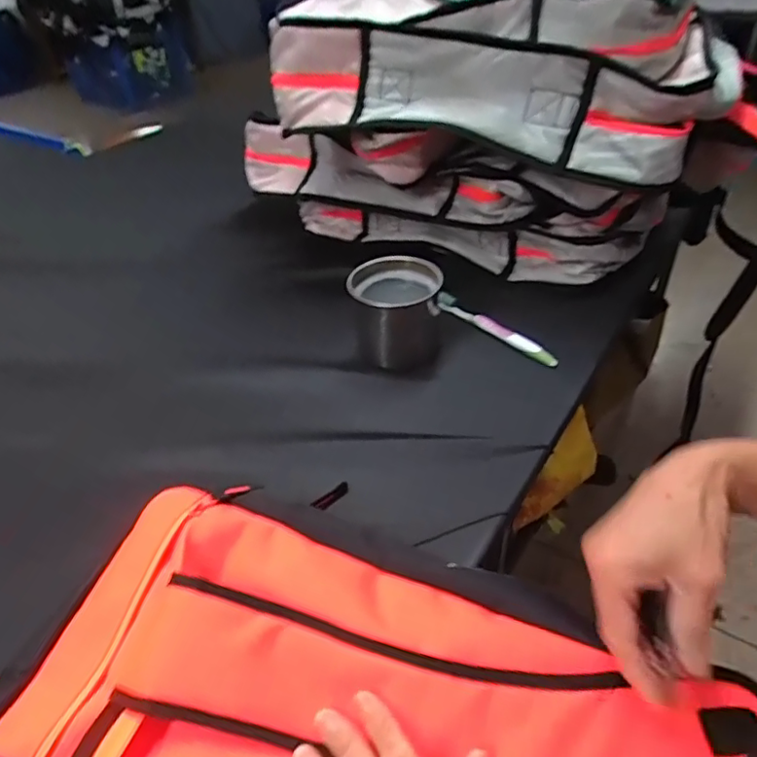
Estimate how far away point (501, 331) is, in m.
0.706
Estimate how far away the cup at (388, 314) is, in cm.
67.1
